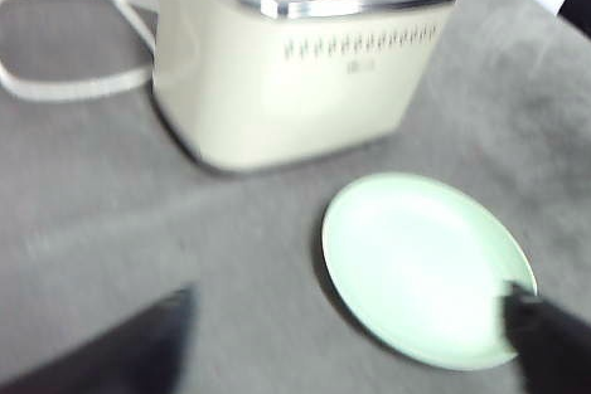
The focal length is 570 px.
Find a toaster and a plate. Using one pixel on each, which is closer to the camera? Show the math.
Toaster: pixel (281, 68), depth ≈ 44.4 cm
Plate: pixel (421, 261), depth ≈ 52.2 cm
Depths: 44.4 < 52.2
Closer to the camera: toaster
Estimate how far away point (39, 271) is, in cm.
41.2
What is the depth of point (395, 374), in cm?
44.0
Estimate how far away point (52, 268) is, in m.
0.416
